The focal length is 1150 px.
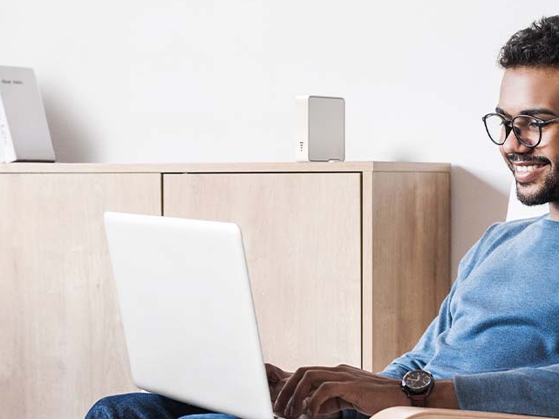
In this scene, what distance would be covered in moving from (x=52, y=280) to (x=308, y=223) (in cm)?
64

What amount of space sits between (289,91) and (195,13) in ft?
1.06

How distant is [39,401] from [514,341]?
1283 millimetres

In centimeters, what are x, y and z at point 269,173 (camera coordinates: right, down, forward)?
(-2, -7, 235)

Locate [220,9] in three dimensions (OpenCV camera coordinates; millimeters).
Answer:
(-145, -490, 2798)

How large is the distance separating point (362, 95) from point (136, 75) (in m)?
0.60

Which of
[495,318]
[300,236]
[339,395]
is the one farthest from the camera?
[300,236]

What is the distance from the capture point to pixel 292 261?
232 centimetres

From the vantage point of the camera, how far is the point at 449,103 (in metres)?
2.57

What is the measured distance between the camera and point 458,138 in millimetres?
2561

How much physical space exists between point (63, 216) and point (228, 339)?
3.83 ft

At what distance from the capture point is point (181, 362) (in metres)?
1.59

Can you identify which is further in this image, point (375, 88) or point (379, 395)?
point (375, 88)

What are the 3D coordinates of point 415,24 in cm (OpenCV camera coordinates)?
(31, -42, 260)

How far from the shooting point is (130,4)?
289cm

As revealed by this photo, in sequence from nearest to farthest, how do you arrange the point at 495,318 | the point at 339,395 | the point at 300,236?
the point at 339,395 < the point at 495,318 < the point at 300,236

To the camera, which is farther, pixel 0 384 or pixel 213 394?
pixel 0 384

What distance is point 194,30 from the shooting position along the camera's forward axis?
2.82 metres

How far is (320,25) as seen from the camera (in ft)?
8.85

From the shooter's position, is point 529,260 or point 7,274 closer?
point 529,260

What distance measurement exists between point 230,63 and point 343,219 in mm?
690

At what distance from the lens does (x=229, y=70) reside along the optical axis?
279 cm

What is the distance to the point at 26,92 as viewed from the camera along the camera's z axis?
2.80 metres
